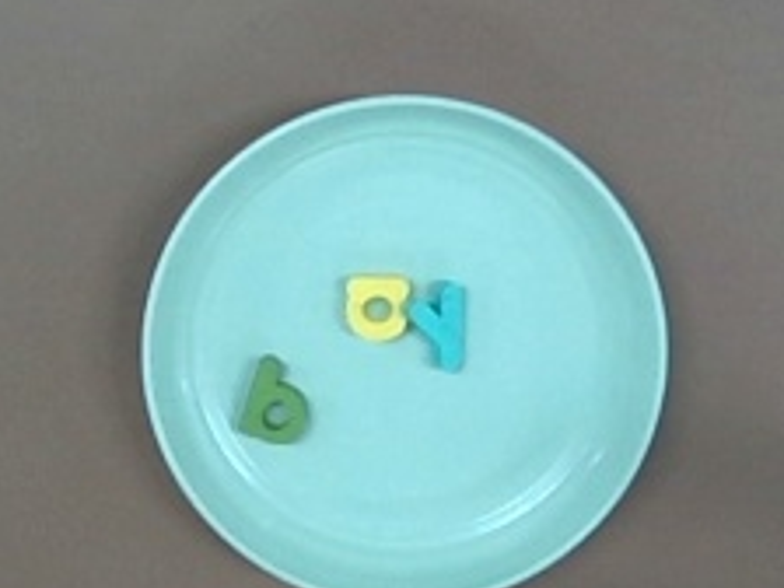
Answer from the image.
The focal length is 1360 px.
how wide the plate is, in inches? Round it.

That'd be about 8 inches.

